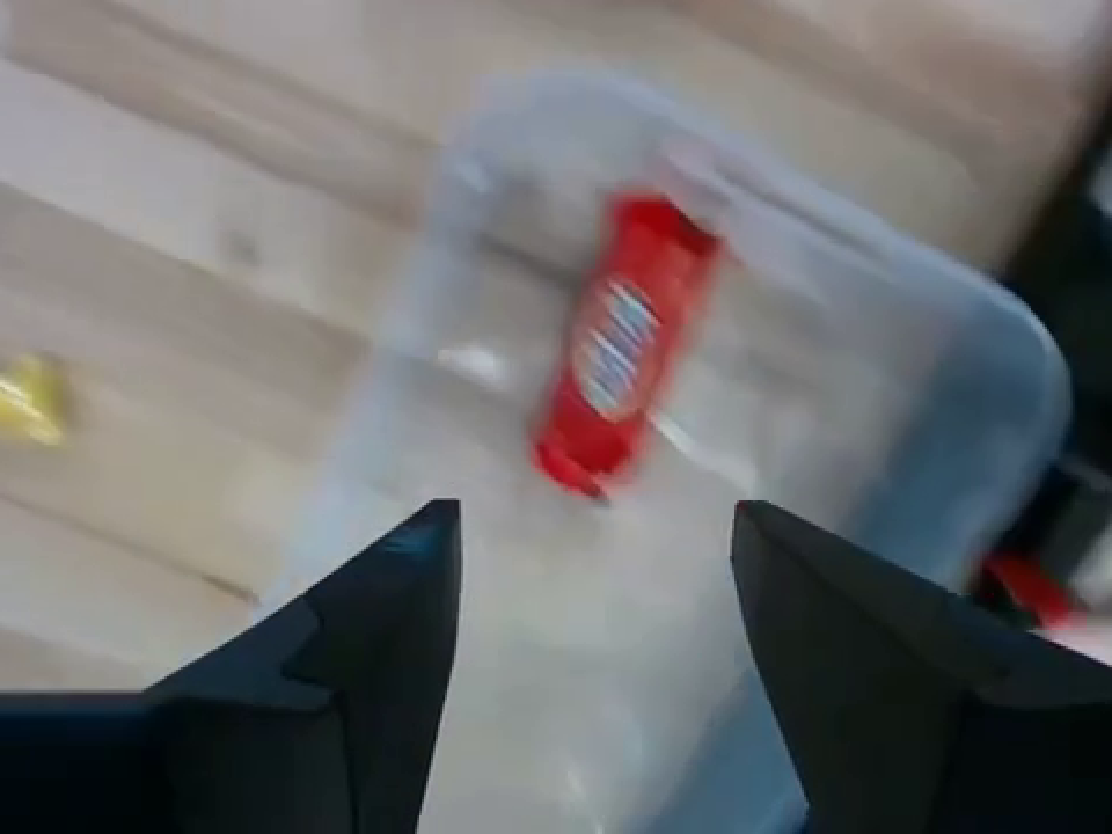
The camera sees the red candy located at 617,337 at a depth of 8.1 inches.
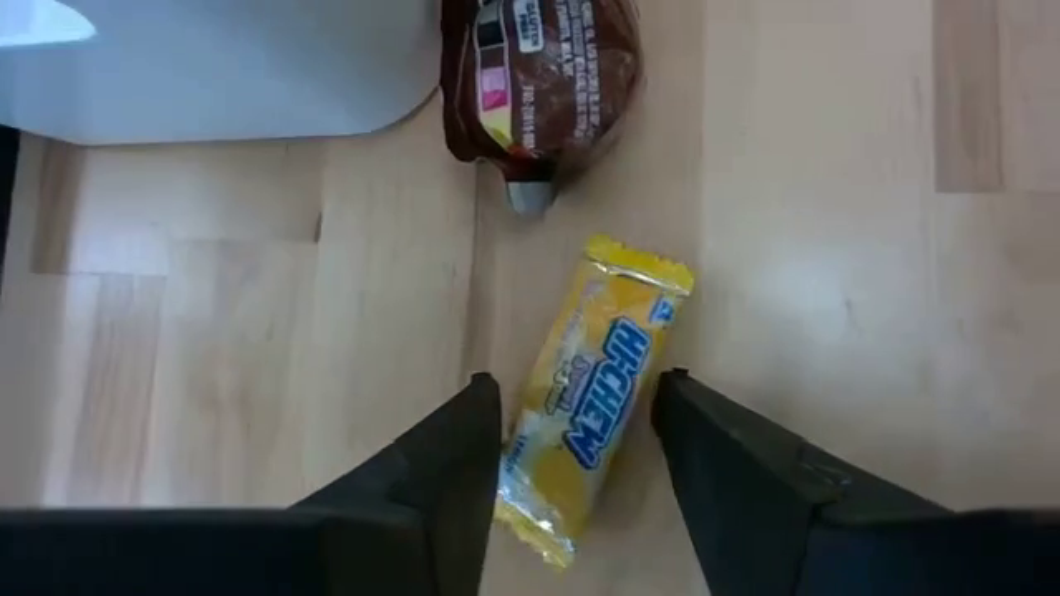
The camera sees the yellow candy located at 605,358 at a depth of 4.0 inches.
